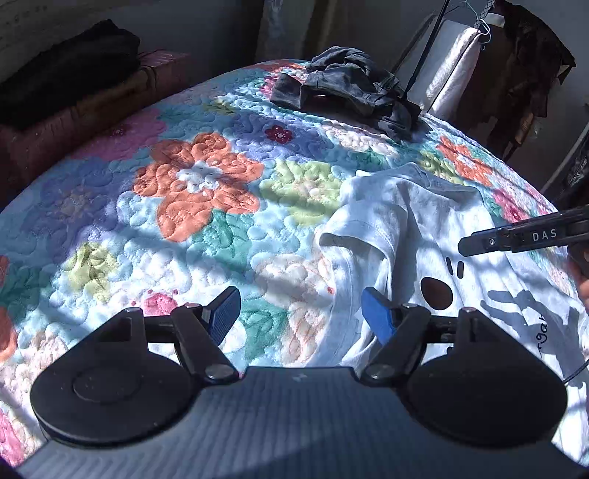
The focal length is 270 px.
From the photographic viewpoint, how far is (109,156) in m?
0.303

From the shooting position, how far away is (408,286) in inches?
11.39

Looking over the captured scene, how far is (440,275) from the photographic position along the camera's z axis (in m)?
0.311

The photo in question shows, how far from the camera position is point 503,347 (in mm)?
59

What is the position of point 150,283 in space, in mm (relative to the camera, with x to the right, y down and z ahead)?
(-139, 52, 230)

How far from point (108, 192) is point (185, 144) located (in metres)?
0.131

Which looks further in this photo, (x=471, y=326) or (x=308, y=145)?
(x=308, y=145)

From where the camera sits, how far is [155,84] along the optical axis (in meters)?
0.422

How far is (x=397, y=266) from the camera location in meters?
0.301

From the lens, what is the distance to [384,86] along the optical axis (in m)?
0.544

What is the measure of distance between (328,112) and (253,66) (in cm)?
25.9

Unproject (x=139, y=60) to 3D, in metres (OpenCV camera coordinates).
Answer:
(-0.283, -0.298, 0.363)

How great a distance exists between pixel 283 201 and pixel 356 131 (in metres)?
0.249

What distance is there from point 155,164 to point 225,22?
0.778m

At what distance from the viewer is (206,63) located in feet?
2.616

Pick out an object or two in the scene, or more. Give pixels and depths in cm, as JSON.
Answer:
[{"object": "white T-shirt", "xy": [405, 221], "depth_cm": 33.1}, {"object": "floral quilt", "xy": [199, 177], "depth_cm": 32.4}, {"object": "crumpled dark grey garment", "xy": [353, 85], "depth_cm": 51.9}]

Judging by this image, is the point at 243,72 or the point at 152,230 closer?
the point at 152,230

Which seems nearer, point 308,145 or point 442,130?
point 308,145
